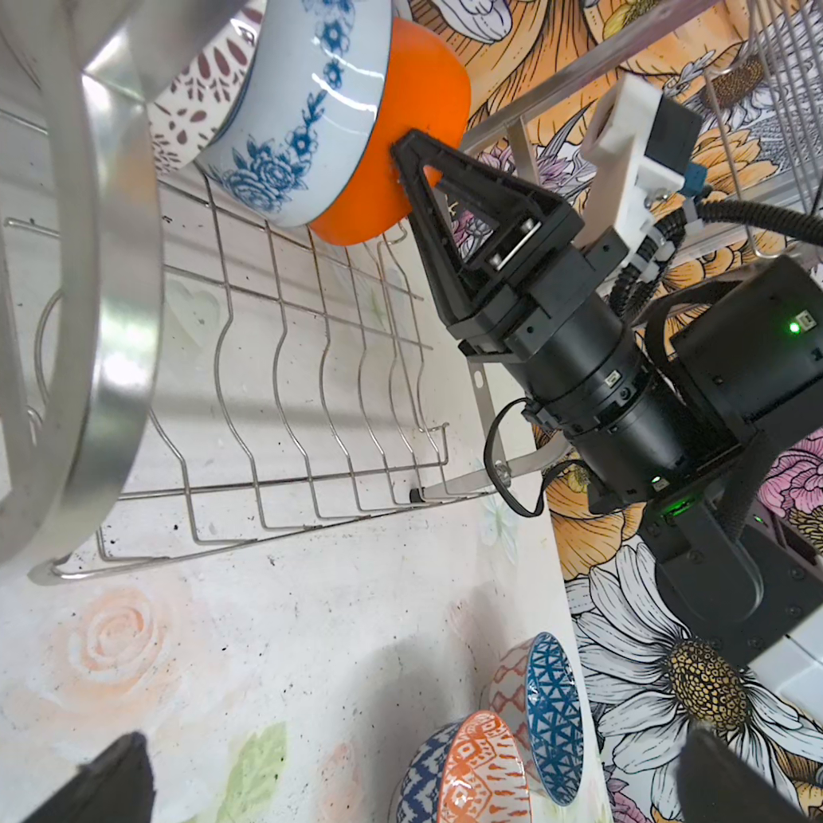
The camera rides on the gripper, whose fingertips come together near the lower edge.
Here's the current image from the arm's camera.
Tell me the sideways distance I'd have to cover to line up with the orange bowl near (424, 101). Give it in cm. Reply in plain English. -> Close to 0.6 cm right.
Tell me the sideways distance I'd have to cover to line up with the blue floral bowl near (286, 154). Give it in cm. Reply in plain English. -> Close to 4.7 cm left.
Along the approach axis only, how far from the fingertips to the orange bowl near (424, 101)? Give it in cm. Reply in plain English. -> 21.1 cm forward.
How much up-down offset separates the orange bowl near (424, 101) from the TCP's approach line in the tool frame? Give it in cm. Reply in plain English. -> Offset is 11.3 cm up.
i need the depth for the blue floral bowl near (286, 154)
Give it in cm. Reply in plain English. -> The depth is 20.7 cm.
